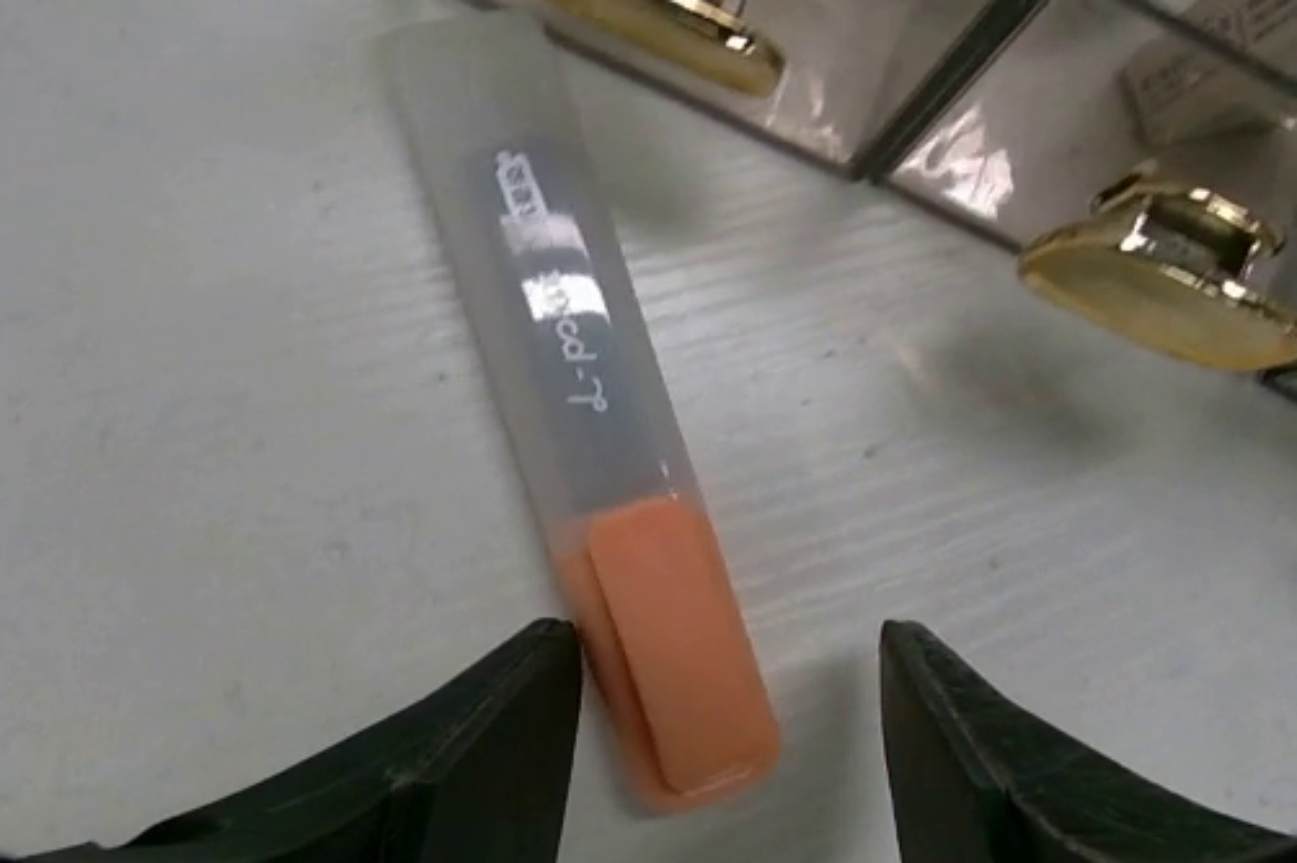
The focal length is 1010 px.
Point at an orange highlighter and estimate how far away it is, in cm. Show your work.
Pixel: (492, 127)
Opposite edges: (456, 19), (715, 799)
Apparent span = √((715 - 456)² + (799 - 19)²) = 822 px
Physical span ≈ 12.2 cm
Depth = focal length × physical span / apparent span = 1010 × 12.2 / 822 = 15.0 cm
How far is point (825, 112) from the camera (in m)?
0.151
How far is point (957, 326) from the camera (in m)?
0.170
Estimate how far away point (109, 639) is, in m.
0.143
